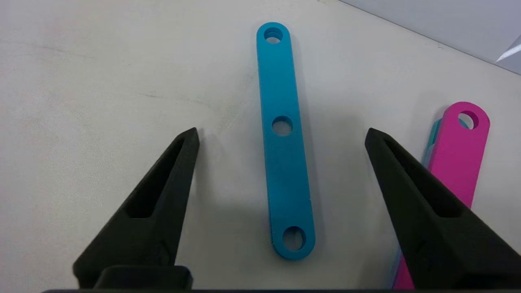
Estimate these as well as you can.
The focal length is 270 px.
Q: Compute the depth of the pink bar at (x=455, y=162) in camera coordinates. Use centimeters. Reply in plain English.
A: In camera coordinates, the pink bar at (x=455, y=162) has a depth of 11.5 cm.
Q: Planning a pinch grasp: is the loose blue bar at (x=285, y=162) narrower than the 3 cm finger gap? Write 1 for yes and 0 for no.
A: 1
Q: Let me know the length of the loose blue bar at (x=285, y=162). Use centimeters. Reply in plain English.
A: At full length, the loose blue bar at (x=285, y=162) measures close to 11.6 cm.
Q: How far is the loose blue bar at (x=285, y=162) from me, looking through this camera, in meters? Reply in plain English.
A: The camera is separated from the loose blue bar at (x=285, y=162) by 0.119 m.
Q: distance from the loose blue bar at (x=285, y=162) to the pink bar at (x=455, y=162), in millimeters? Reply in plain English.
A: The actual distance between the loose blue bar at (x=285, y=162) and the pink bar at (x=455, y=162) is close to 74 mm.
